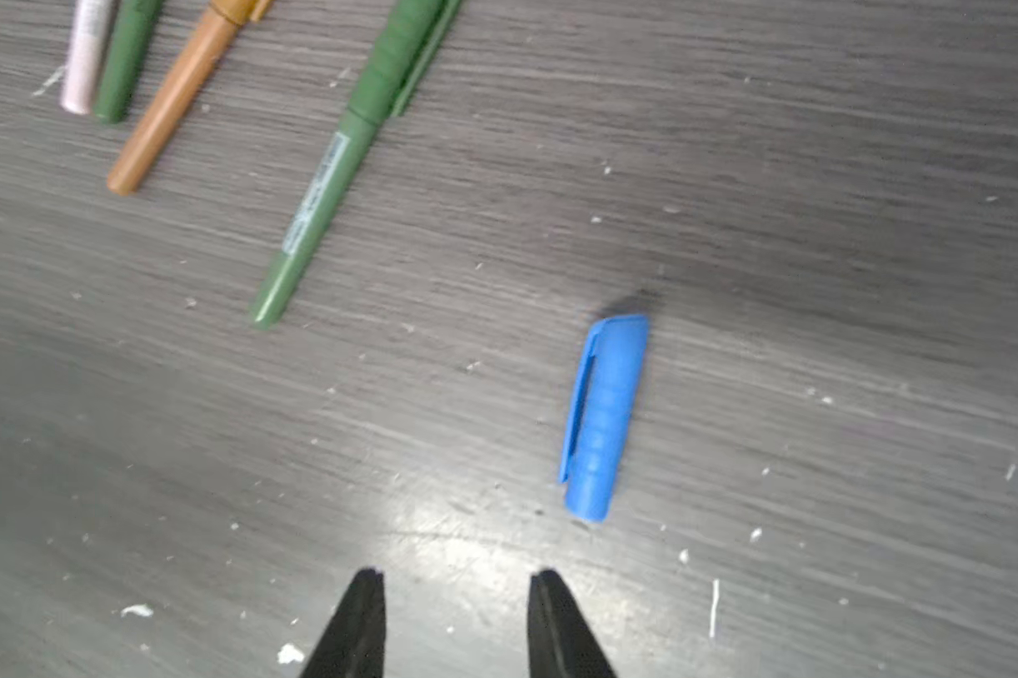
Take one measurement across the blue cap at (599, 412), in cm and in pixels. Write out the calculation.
Real size: about 5.8 cm
Edge pixels: (577, 517), (621, 315)
Size in the image = sqrt((621 - 577)^2 + (517 - 315)^2) = 207 px
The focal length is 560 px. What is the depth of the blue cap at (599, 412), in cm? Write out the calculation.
Depth = focal length * real size / size in the image = 560 * 5.8 / 207 = 15.7 cm
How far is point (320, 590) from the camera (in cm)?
20.8
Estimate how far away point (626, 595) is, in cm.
17.4
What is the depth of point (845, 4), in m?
0.150
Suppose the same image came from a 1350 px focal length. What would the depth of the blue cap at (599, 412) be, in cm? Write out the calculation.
Depth = focal length * real size / size in the image = 1350 * 5.8 / 207 = 37.8 cm
